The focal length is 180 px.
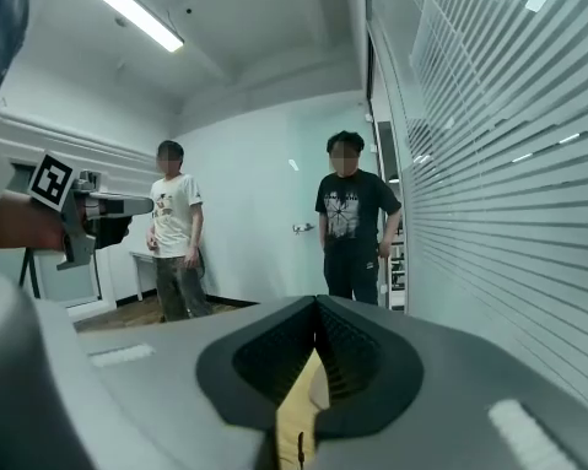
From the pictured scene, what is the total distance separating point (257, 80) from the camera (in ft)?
6.581

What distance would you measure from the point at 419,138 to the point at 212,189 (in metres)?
2.339

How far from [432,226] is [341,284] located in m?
0.862

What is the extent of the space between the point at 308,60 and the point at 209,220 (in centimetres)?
244.8

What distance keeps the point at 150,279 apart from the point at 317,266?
2.561m

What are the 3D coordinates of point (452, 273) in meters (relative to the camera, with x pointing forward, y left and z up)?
(0.412, -0.432, -0.122)

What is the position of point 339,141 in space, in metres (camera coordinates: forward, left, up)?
(0.976, -0.262, 0.546)

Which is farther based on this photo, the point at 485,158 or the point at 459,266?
the point at 459,266

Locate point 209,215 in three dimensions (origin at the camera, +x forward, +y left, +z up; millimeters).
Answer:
(2349, 1111, 235)

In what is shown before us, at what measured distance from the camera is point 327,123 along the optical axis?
166.3 cm

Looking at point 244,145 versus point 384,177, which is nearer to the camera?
point 384,177

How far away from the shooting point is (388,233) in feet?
3.581

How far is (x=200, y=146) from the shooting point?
2.334 metres

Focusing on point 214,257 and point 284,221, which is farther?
point 214,257

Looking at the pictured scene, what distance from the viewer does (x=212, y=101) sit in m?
2.293

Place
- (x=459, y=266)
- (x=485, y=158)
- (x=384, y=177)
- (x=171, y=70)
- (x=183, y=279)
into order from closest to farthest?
(x=485, y=158) → (x=459, y=266) → (x=183, y=279) → (x=384, y=177) → (x=171, y=70)

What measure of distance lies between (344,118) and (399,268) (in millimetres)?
1677

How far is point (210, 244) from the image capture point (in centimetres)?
239.0

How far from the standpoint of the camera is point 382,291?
5.516 feet

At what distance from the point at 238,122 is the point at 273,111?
499mm

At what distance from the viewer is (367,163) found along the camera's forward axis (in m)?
1.568

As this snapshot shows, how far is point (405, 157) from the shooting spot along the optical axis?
66.7 centimetres

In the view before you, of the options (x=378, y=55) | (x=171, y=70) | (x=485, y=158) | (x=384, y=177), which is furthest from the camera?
(x=171, y=70)
